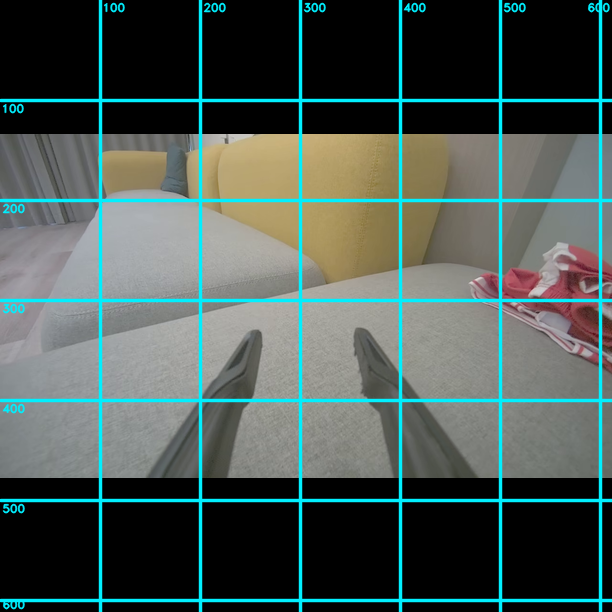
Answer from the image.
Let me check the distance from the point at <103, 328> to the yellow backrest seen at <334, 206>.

Approximately 52.5 centimetres

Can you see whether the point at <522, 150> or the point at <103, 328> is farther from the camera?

The point at <522, 150>

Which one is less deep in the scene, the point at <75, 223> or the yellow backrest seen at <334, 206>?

The yellow backrest seen at <334, 206>

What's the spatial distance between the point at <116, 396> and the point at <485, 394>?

Approximately 28.3 centimetres

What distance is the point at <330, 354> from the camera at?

Approximately 21.4 centimetres

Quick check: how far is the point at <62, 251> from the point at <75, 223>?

Approximately 123.4 centimetres

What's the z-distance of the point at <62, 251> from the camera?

Approximately 163.4 centimetres

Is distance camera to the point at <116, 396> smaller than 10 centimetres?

No

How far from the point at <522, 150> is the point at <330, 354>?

Approximately 65.8 centimetres

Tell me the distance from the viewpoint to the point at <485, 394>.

Approximately 18.1 centimetres

